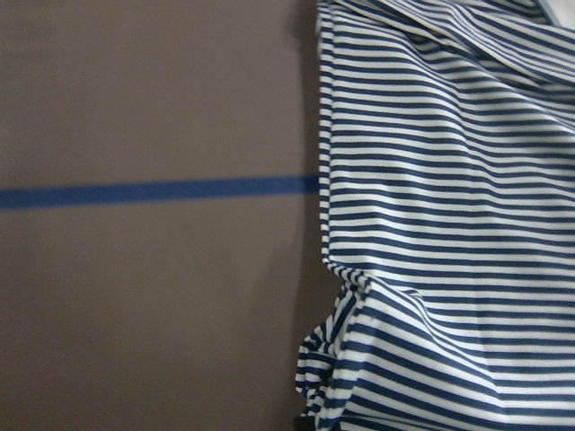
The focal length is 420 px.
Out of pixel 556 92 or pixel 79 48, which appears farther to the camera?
pixel 556 92

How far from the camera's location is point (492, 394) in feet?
0.625

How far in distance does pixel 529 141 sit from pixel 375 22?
118 mm

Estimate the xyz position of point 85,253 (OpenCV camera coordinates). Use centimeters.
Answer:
(-10.1, 1.8, 20.8)

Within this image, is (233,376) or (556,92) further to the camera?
(556,92)

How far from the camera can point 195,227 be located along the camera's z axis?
0.215m

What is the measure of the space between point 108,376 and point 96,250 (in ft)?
0.199

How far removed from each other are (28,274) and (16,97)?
9.6 centimetres

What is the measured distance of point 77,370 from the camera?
0.194 m

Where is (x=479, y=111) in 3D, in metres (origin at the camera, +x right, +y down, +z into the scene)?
(0.116, -0.065, 0.254)

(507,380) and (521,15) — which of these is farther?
(521,15)

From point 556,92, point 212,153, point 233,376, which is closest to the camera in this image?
point 233,376

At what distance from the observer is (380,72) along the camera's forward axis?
0.254 metres

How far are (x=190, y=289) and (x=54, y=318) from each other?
6.4 cm

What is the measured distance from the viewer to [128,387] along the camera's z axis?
0.195 metres

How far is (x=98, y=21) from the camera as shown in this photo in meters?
0.241

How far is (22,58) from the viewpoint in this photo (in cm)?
22.8

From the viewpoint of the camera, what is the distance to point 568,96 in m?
0.260

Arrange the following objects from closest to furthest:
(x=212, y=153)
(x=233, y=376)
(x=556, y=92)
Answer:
(x=233, y=376) → (x=212, y=153) → (x=556, y=92)

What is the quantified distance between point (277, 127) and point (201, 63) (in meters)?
0.058

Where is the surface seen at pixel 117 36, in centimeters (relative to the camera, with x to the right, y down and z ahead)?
(-9.8, -10.4, 24.0)

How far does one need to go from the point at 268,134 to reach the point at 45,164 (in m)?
0.117

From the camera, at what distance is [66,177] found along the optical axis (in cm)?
21.6
